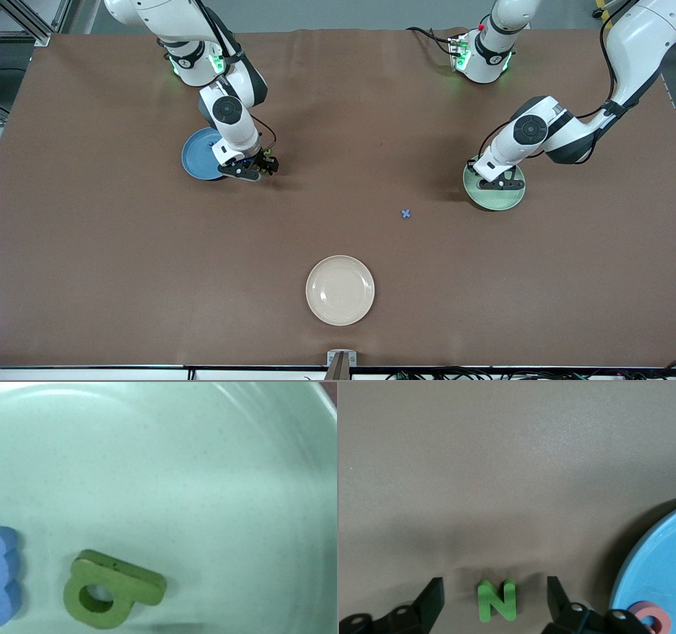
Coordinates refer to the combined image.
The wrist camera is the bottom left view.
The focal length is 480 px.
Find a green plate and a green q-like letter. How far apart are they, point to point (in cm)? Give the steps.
Green plate: pixel (272, 423), depth ≈ 14.3 cm
Green q-like letter: pixel (110, 590), depth ≈ 16.1 cm
Offset across the image ≈ 7.4 cm
Depth offset = 16.1 − 14.3 = 1.8 cm
Straight-line distance = √(offset across the image² + depth offset²) = √(7.4² + 1.8²) = 7.6 cm
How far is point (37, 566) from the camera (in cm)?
17.0
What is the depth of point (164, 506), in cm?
15.9
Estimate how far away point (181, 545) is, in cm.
16.2
